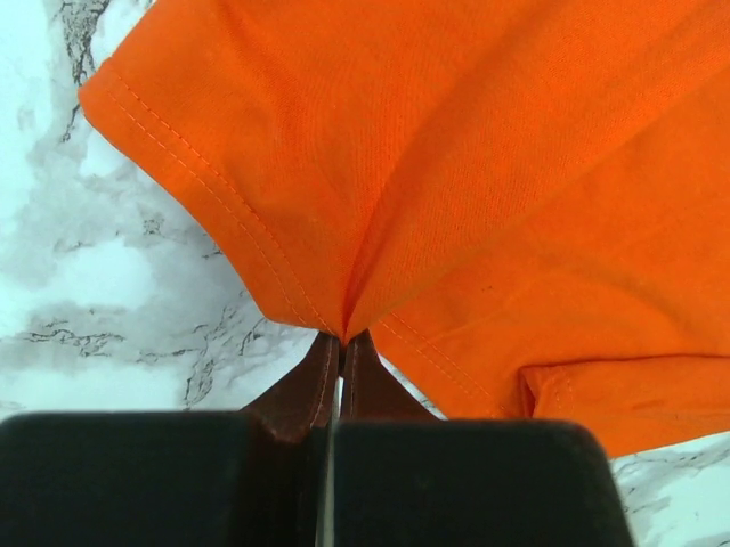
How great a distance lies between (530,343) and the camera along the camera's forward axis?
0.189 metres

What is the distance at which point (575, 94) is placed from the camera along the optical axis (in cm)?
14.2

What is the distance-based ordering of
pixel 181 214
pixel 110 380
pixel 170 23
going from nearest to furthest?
1. pixel 170 23
2. pixel 181 214
3. pixel 110 380

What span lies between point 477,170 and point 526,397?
0.360 feet

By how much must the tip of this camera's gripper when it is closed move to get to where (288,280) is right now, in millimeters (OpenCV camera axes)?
(-23, -18, 16)

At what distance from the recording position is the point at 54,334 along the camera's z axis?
0.192 metres

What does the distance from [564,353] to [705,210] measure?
77 mm

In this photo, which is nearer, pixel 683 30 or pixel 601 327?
pixel 683 30

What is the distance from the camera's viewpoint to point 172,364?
7.78 inches

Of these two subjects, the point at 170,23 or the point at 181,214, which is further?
the point at 181,214

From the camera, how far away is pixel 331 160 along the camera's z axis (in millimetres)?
157

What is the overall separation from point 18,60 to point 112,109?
0.037 m

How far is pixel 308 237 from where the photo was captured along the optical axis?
0.535 ft

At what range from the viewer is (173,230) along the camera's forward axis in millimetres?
174

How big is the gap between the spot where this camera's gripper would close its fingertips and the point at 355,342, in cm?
2.6

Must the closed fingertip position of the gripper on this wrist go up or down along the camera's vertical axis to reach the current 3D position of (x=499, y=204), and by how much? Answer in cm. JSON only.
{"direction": "up", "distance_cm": 4.4}

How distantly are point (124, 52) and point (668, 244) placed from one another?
0.678 feet

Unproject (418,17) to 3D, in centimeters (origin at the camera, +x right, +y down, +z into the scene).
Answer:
(1.6, -8.4, 14.2)

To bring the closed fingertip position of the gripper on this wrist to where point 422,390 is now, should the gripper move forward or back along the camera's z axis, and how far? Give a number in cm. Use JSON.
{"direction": "forward", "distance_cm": 4.9}

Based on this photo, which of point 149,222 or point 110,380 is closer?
point 149,222

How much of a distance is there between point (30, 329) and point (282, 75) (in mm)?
154

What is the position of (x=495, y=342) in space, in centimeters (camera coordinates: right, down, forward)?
(5.4, 2.7, 18.9)

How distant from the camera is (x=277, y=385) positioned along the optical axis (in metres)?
0.093

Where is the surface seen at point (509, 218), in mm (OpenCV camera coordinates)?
(48, -21, 152)

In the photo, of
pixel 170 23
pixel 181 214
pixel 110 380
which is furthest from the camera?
pixel 110 380

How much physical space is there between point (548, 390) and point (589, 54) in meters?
0.131

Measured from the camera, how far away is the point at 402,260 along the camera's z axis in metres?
0.149
